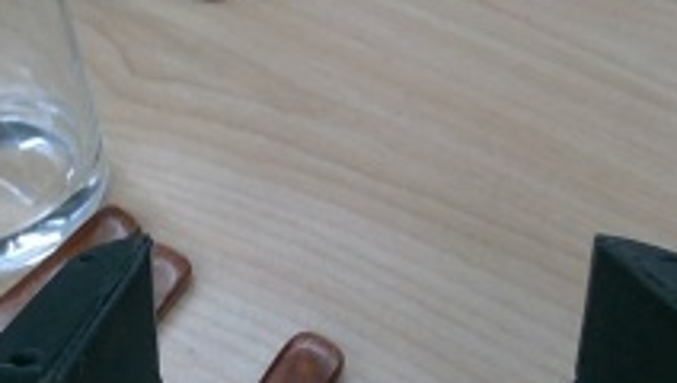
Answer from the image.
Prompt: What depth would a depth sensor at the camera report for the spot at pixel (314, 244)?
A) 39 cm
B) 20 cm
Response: B

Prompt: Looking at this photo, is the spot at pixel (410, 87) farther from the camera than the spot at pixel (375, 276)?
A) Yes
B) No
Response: A

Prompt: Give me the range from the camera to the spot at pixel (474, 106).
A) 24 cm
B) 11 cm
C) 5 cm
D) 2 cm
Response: A

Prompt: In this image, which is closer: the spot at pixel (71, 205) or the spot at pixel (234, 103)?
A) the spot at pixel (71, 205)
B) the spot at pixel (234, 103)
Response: A

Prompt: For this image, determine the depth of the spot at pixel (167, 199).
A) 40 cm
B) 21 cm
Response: B

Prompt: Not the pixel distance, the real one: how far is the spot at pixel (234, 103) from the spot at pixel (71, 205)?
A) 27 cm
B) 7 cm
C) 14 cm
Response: B

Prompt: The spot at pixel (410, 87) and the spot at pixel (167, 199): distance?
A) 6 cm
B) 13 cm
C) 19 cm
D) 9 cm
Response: D

